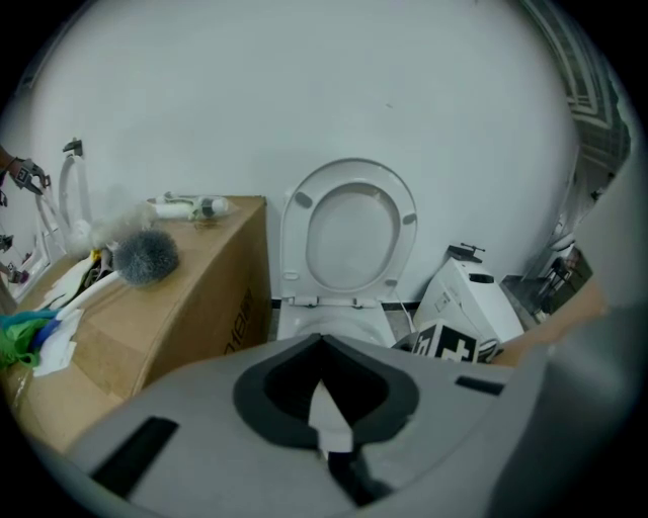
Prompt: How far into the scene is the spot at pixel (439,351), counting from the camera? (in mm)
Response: Roughly 128 mm.

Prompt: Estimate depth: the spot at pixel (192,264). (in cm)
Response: Roughly 20.7 cm.

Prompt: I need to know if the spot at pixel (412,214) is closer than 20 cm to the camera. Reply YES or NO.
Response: NO.

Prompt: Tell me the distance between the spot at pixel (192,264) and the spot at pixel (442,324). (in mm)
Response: Roughly 368 mm.

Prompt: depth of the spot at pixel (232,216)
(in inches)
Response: Roughly 14.8 in.

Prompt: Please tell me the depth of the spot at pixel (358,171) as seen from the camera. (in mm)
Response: Roughly 298 mm.

